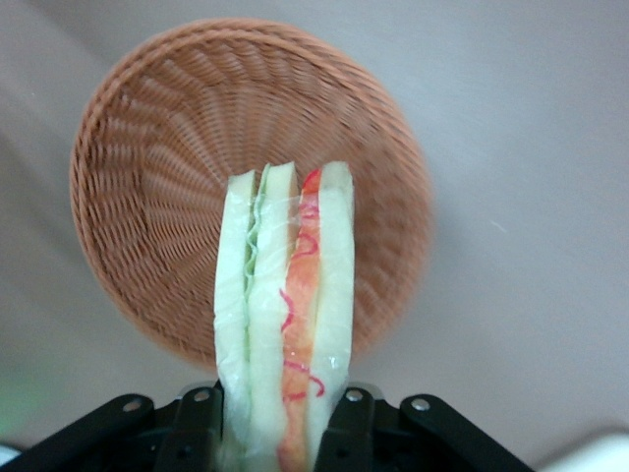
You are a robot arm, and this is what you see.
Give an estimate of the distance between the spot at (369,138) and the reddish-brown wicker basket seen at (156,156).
Around 18.7 centimeters.
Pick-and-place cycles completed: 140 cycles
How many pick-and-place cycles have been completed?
140 cycles
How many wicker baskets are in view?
Just one
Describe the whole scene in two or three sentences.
A black gripper holds what looks like a sandwich in clear wrapping, with pale bread and green and orange-red layers. Behind it is a round, brown wicker basket on a plain light grey surface.
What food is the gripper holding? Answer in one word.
Sandwich
